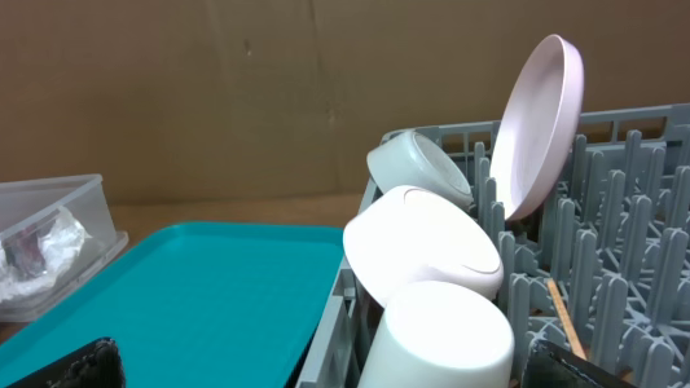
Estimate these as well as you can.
For this image, is point (509, 179) less than 30 cm away from the camera? Answer yes or no.
=> No
I'm wondering how far point (615, 220) is from point (269, 79). I need it in cm.
=> 45.3 cm
Can you tell me which is farther away, point (615, 220) or point (335, 105)?
=> Point (335, 105)
How far away from the viewer does point (541, 93) sit in cm?
=> 45.4 cm
how far away is point (269, 79) from the camera in this shot
I need it in cm.
=> 60.4 cm
